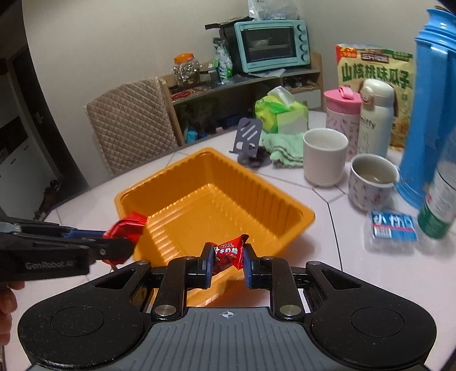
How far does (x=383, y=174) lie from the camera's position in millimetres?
293

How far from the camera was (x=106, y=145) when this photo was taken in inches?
39.74

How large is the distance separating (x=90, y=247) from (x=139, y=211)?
0.260m

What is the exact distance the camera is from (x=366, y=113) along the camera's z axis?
0.300 metres

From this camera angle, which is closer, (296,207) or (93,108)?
(296,207)

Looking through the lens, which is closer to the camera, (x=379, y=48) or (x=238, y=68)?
(x=379, y=48)

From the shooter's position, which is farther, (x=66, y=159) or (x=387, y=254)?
(x=66, y=159)

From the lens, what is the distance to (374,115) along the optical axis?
0.285 meters

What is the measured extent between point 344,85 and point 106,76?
1.247 m

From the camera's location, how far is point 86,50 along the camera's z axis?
83.2 cm

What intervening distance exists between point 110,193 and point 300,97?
109.4 cm

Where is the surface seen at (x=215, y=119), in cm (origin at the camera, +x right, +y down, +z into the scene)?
(-7.7, -51.3, 133.0)

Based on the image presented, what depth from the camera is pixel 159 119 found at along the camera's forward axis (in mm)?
1040

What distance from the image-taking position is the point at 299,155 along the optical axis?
0.423 meters

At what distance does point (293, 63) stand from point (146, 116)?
2.894ft

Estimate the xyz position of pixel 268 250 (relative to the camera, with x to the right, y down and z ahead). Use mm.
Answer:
(45, 57, 223)

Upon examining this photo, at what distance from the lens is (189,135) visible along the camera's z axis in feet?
3.555

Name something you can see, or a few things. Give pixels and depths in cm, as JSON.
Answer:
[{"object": "small red candy", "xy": [228, 253], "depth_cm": 13.4}]
